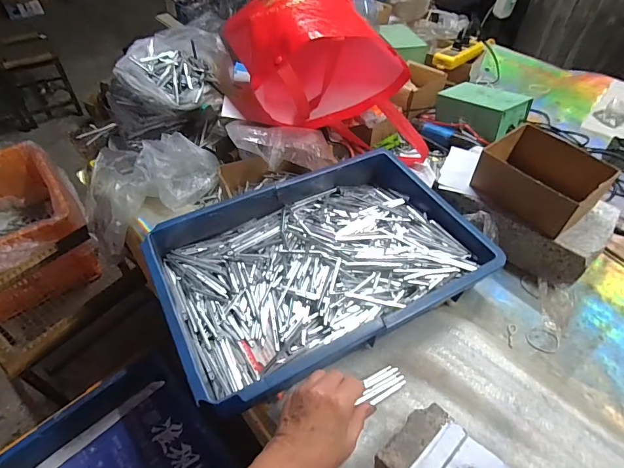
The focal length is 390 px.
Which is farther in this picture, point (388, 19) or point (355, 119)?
point (388, 19)

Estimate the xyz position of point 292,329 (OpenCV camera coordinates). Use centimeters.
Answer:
(-2.5, 12.5, 50.5)

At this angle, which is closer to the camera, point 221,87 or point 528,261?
point 528,261

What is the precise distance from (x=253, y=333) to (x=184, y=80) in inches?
19.24

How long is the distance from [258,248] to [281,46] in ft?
1.027

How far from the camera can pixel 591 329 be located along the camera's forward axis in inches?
20.88

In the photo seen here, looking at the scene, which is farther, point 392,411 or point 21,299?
point 21,299

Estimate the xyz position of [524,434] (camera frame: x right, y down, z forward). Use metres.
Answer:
(0.238, 0.224, 0.433)

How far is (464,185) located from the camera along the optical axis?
61.1 centimetres

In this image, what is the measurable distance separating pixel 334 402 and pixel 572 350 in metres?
0.364

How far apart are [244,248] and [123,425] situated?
395mm

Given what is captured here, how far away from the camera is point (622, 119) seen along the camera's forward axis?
0.860m

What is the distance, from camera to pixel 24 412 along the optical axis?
0.901 meters

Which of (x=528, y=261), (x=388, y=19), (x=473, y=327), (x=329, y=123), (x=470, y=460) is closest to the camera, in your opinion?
(x=470, y=460)

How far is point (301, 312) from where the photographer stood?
522 millimetres

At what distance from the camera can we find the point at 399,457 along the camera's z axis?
38.9 centimetres

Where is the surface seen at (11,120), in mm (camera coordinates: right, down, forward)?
(-1200, -453, 1548)

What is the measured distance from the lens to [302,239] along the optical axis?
58.5 centimetres

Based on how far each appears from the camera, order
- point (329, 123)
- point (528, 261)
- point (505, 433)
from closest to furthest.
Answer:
point (505, 433) < point (528, 261) < point (329, 123)

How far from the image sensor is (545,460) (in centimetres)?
41.7

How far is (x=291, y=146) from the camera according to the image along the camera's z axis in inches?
25.12

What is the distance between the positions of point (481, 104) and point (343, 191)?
32.1 centimetres

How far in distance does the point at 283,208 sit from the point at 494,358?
365mm
